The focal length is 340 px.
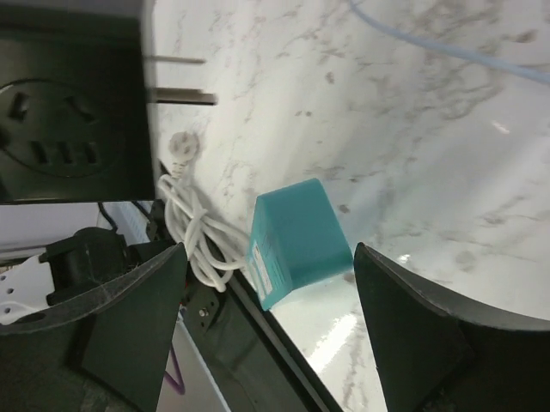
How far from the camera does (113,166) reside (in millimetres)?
101

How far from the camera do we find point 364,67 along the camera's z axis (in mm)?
244

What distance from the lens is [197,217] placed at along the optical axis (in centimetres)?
38.2

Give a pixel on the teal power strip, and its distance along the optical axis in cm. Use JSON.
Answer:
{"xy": [296, 236], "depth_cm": 15.9}

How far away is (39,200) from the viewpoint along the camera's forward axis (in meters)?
0.102

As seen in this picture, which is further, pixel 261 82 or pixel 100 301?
pixel 261 82

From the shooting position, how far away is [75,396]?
0.068 m

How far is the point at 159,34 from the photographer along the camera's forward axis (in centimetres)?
46.9

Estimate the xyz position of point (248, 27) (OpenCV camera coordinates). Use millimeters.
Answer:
(-25, -179, 332)

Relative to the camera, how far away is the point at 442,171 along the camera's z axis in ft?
0.691

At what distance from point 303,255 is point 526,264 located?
0.419ft

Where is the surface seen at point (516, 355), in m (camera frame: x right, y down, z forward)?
(0.037, 0.023, 0.050)

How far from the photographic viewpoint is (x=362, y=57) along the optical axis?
0.245m

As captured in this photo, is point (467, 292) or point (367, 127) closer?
point (467, 292)

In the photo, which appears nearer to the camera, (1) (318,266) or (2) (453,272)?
(1) (318,266)

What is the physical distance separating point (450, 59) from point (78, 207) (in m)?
0.708

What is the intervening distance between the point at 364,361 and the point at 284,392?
0.109 meters

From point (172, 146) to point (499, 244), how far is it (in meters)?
0.336
